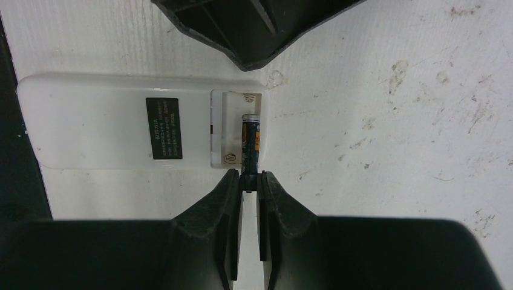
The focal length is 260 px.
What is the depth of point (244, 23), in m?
0.100
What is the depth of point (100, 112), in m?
0.140
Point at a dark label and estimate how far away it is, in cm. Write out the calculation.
Pixel: (163, 128)
Edge pixels: (162, 97), (166, 159)
Apparent size = √((166 − 162)² + (159 − 97)²) = 62 px
Actual size ≈ 3.6 cm
Distance from the camera = focal length × actual size ÷ apparent size = 260 × 3.6 ÷ 62 = 15.1 cm
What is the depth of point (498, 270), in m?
0.261
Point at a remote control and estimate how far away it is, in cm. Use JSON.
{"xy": [97, 127], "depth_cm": 14.3}
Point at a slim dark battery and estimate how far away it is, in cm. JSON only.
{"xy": [250, 139], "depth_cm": 14.0}
